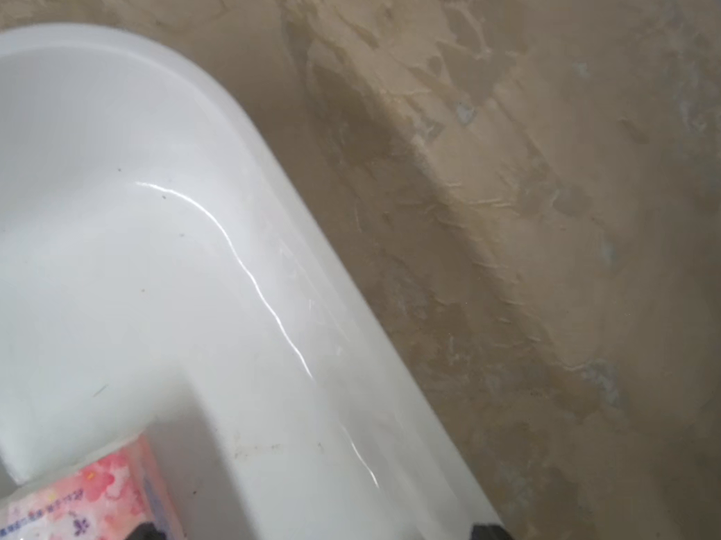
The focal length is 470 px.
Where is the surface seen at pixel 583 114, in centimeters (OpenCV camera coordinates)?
(9.1, -5.9, 20.5)

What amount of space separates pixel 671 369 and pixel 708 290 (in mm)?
36

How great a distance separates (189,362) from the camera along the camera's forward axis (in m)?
0.158

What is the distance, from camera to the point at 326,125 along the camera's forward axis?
18.4 centimetres

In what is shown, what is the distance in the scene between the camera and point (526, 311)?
0.188 m

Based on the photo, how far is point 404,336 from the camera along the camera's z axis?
17.7 centimetres

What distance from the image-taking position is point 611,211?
0.200 metres

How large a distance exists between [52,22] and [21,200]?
71 millimetres

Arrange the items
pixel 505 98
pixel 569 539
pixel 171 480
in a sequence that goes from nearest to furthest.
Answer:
pixel 171 480 < pixel 569 539 < pixel 505 98

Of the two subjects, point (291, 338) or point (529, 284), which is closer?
point (291, 338)

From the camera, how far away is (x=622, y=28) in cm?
21.4

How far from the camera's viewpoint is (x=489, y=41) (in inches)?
7.95

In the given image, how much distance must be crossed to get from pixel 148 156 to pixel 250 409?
0.292 feet

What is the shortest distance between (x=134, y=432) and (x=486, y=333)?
13.1cm

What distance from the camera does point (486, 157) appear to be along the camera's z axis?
0.637 ft

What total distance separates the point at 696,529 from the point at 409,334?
0.430ft

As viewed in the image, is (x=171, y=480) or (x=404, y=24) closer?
(x=171, y=480)

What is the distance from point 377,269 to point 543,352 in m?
0.071

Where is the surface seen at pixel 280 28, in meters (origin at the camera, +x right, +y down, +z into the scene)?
(-0.032, -0.089, 0.187)

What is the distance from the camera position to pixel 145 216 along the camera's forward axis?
16.2cm

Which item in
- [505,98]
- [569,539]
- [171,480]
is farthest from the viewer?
[505,98]

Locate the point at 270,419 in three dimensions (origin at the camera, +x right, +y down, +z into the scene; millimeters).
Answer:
(-32, 49, 161)

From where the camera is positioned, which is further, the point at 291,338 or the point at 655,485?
the point at 655,485
